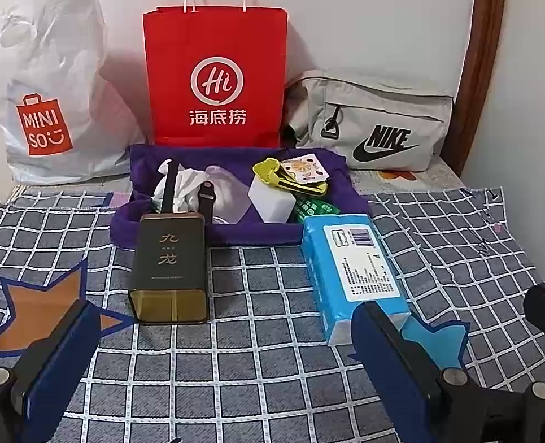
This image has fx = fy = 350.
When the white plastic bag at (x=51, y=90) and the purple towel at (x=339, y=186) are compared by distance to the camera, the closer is the white plastic bag.
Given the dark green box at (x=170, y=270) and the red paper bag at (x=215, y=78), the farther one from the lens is the red paper bag.
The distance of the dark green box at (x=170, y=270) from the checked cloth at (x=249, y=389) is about 144mm.
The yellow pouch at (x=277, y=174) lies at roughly 494mm from the camera.
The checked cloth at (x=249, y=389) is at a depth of 313mm.
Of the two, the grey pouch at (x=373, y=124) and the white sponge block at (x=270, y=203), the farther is the grey pouch.
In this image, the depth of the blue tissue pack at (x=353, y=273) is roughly 370mm.
